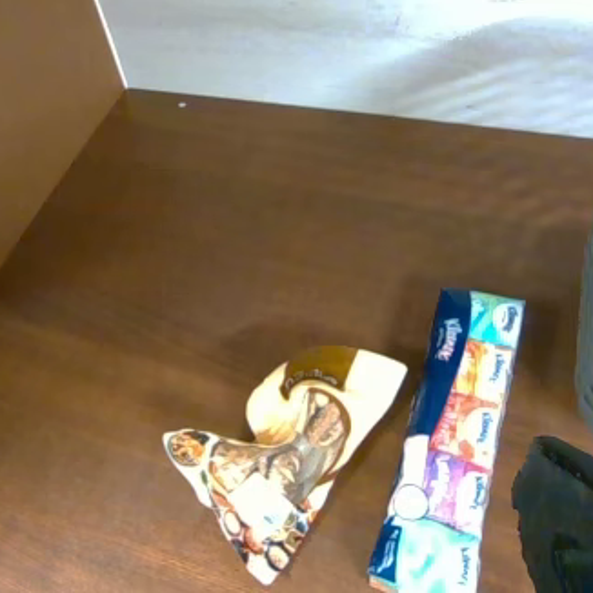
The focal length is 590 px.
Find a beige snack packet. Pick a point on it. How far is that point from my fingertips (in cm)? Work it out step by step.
Where the fingertips would meet: at (215, 476), depth: about 9.5 cm
Beige snack packet: at (319, 402), depth: about 52.1 cm
Forward = object depth - fingertip depth = 52.1 - 9.5 = 42.6 cm
Right of the fingertips: about 8.7 cm
Down from the fingertips: about 8.6 cm
Distance = sqrt(forward^2 + right^2 + down^2) = sqrt(42.6^2 + 8.7^2 + 8.6^2) = 44.3 cm
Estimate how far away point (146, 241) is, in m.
0.731
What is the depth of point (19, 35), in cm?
70.4
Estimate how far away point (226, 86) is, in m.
0.853
